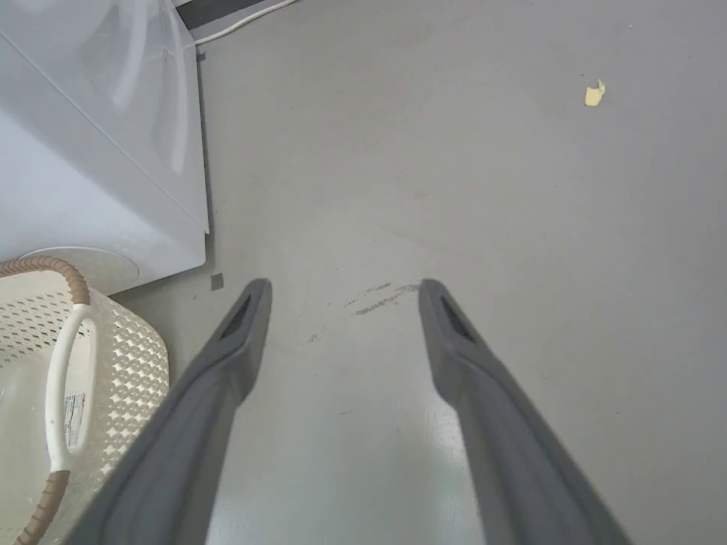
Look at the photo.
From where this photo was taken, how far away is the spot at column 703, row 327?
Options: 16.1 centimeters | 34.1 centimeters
34.1 centimeters
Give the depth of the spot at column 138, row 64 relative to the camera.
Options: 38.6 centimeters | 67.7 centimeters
38.6 centimeters
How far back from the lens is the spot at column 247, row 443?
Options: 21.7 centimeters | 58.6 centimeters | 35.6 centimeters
35.6 centimeters
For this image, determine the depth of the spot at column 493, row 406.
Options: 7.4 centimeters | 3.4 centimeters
7.4 centimeters
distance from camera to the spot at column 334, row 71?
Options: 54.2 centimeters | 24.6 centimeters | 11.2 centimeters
54.2 centimeters
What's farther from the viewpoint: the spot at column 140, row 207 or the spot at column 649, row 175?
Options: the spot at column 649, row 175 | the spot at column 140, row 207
the spot at column 649, row 175
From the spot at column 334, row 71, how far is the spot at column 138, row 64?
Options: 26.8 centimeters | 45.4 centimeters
26.8 centimeters
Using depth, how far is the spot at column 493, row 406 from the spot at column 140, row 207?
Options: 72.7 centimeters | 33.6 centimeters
33.6 centimeters
